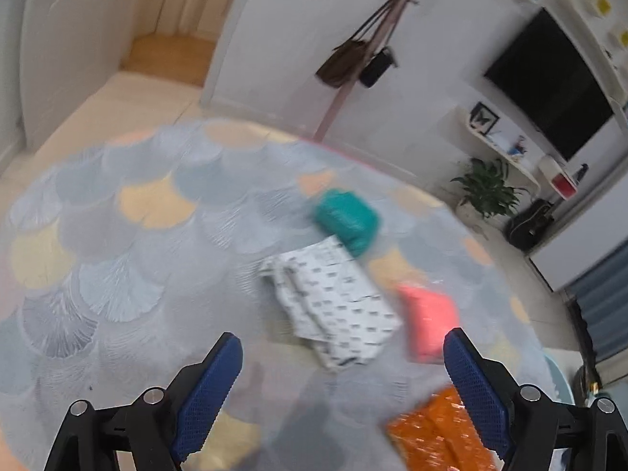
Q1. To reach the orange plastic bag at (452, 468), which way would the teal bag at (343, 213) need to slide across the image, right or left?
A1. Right.

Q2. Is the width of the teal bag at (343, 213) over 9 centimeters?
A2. No.

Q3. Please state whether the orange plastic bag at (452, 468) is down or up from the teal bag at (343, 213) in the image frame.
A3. Down.

